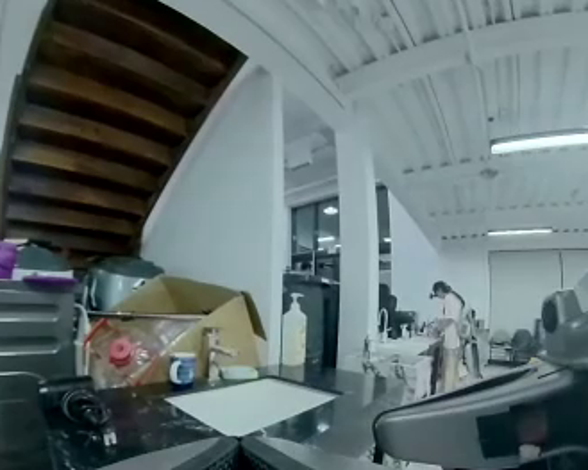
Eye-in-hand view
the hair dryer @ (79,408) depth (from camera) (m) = 0.3
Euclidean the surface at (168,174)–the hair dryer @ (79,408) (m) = 2.1
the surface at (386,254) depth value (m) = 5.2
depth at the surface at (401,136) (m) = 3.0
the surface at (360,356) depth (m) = 1.6
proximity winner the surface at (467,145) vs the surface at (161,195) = surface at (161,195)
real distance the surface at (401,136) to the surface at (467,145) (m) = 0.8
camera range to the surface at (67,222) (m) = 1.8
